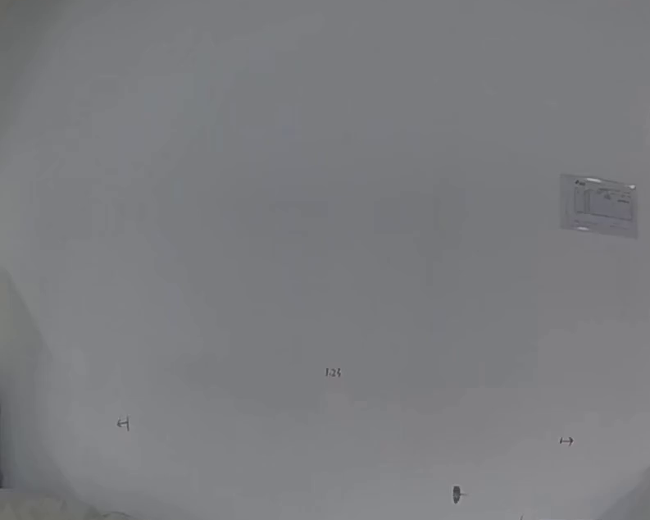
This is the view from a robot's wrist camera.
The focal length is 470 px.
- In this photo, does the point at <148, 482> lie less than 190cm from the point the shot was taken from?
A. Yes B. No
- A.
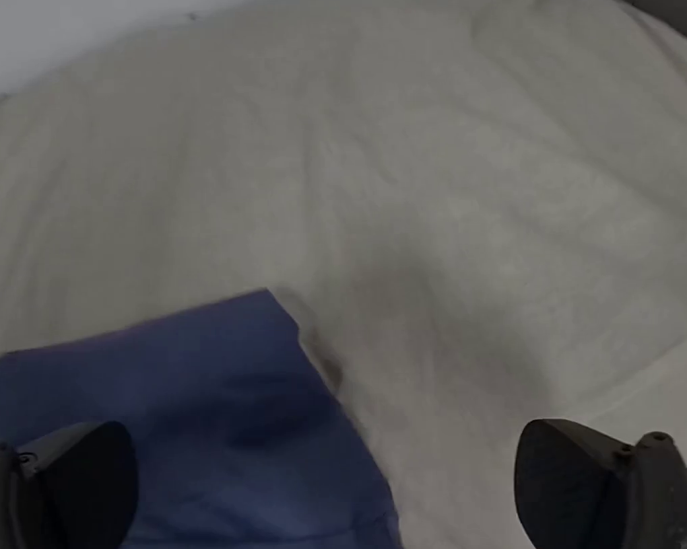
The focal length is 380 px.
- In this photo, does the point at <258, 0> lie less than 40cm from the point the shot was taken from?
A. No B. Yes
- A.
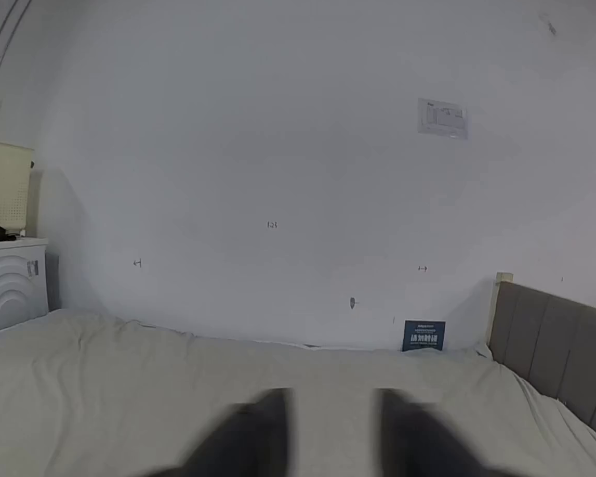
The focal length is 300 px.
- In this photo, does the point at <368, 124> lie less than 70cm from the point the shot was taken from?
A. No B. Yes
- A.
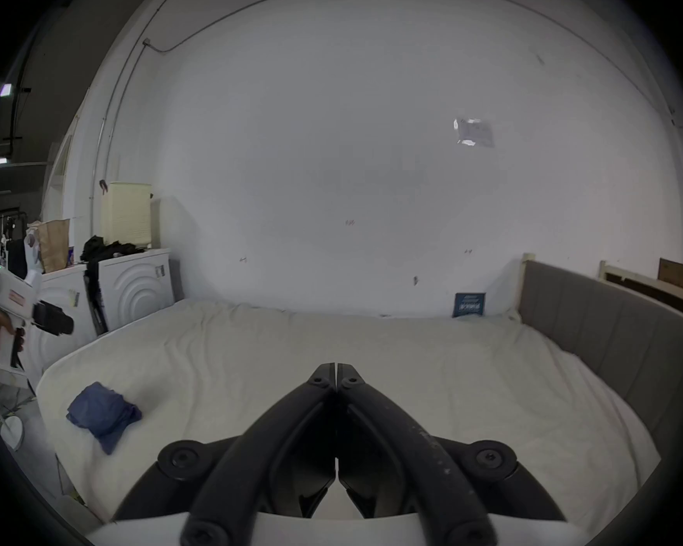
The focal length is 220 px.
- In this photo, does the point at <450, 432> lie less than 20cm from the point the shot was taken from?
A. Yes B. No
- B.
